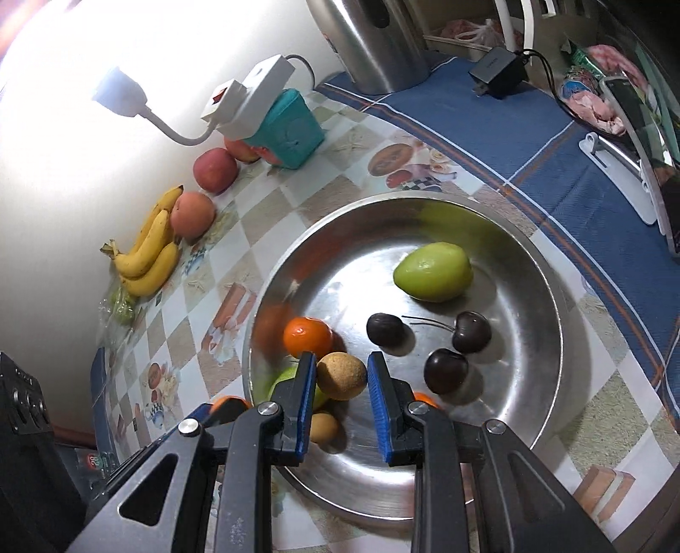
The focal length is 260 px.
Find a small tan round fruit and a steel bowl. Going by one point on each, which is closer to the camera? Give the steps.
Small tan round fruit: at (341, 373), depth ≈ 12.0 cm
Steel bowl: at (334, 275), depth ≈ 22.4 cm
Depths: 12.0 < 22.4
Answer: small tan round fruit
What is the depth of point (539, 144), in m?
0.17
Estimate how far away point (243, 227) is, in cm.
31.2
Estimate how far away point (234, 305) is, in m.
0.28
